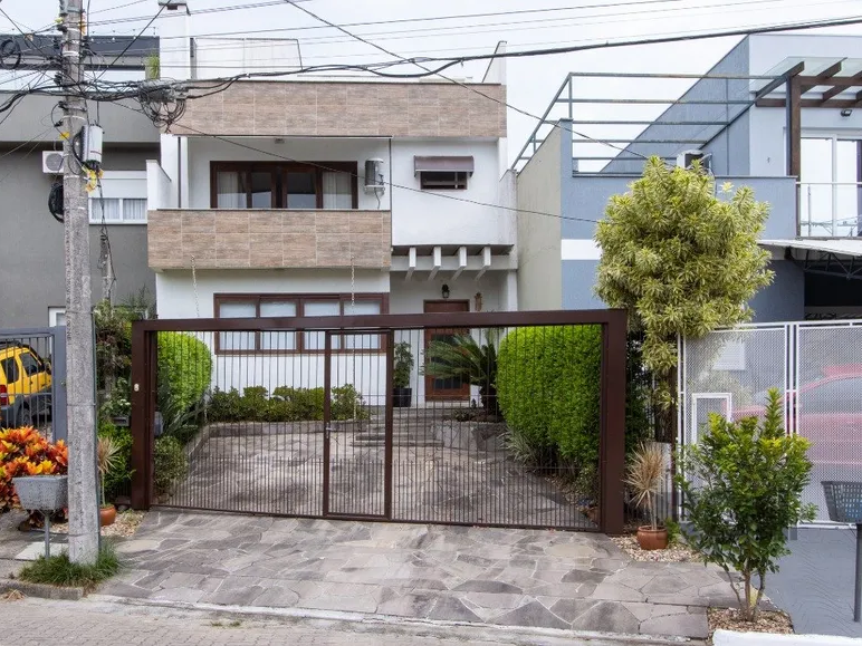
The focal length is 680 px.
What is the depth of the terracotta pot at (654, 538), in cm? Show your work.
Edges: (636, 538), (668, 538)
Physical size ≈ 32.3 cm
Apparent size = 668 − 636 = 32 px
Distance from the camera = focal length × physical size ÷ apparent size = 680 × 32.3 ÷ 32 = 686.4 cm
